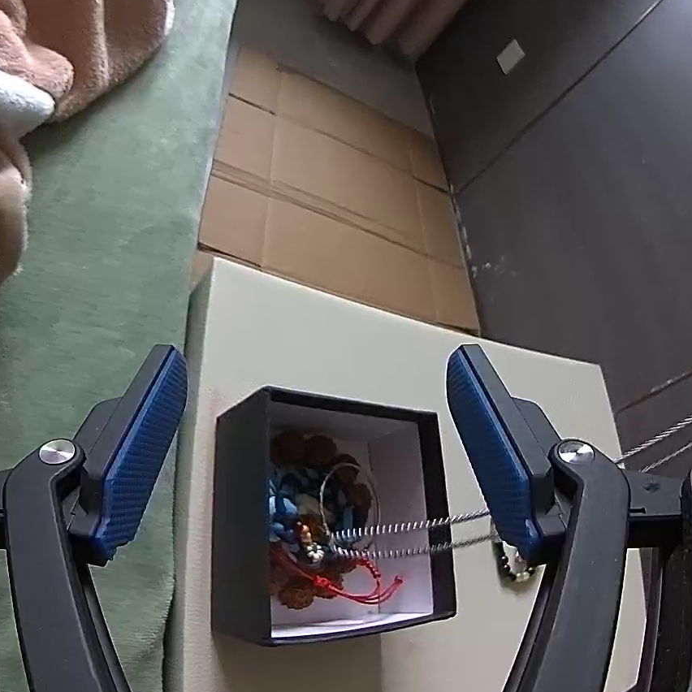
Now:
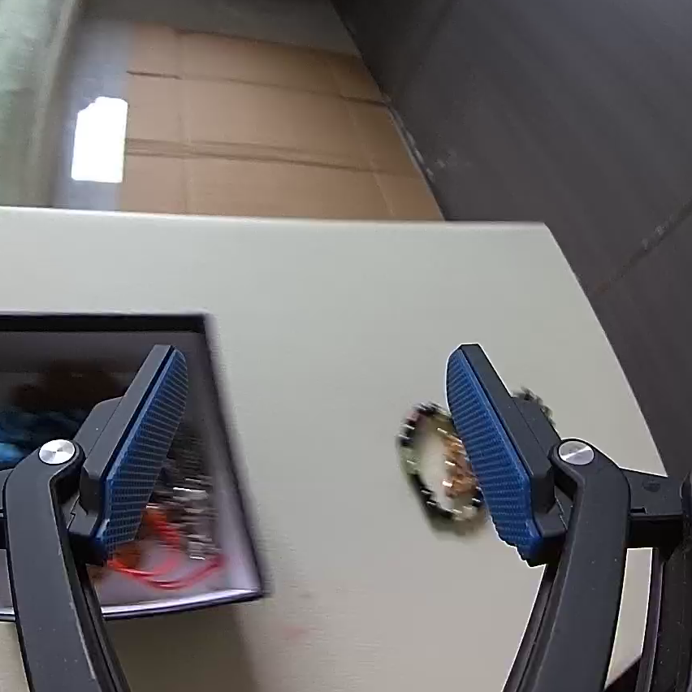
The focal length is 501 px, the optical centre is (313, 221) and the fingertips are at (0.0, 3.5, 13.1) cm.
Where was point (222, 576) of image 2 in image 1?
[397, 597]
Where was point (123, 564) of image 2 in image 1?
[330, 583]
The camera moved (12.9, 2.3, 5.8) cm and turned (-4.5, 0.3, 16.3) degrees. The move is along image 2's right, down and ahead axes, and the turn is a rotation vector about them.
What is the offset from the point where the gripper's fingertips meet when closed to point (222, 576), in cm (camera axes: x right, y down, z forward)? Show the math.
In image 1: (397, 597)
Lens distortion: too large to triangulate
Depth ~ 17.0 cm
Right of the camera ~ -3.8 cm
Down from the camera ~ 14.9 cm
Offset = (right, down, depth) - fingertips = (-3.8, 14.9, 17.0) - (0.0, 3.5, 13.1) = (-3.8, 11.4, 3.9) cm
Between the fingers? no
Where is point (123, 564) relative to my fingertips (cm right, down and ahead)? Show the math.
In image 1: (330, 583)
Lens distortion: too large to triangulate
Depth ~ 15.3 cm
Right of the camera ~ -7.5 cm
Down from the camera ~ 13.5 cm
Offset = (right, down, depth) - fingertips = (-7.5, 13.5, 15.3) - (0.0, 3.5, 13.1) = (-7.5, 10.0, 2.2) cm
Between the fingers? no
